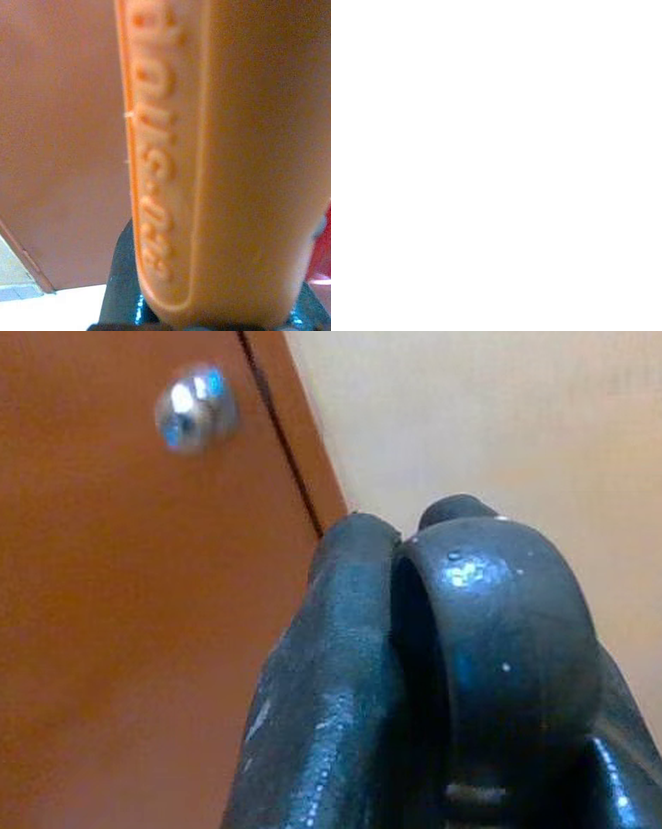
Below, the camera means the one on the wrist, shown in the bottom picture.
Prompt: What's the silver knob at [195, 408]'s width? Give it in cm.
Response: Approximately 8.0 cm.

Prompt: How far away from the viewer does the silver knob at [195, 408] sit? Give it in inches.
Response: About 21.9 in from the camera.

